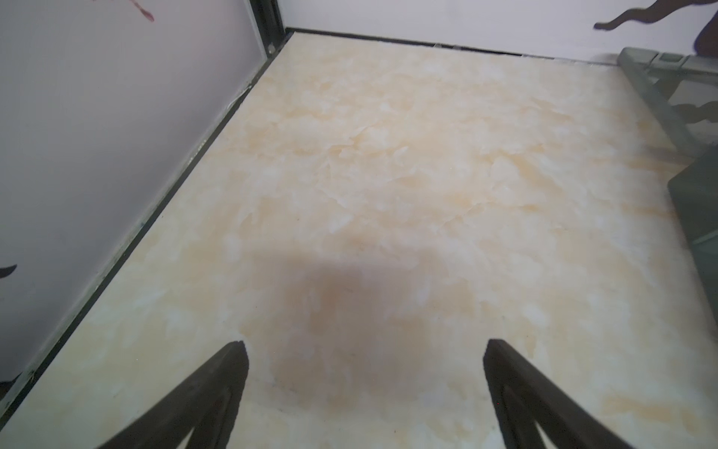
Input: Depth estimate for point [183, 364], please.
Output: 157 mm
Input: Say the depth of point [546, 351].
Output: 159 mm
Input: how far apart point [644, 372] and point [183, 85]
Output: 453 mm
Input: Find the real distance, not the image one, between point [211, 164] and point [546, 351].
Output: 302 mm
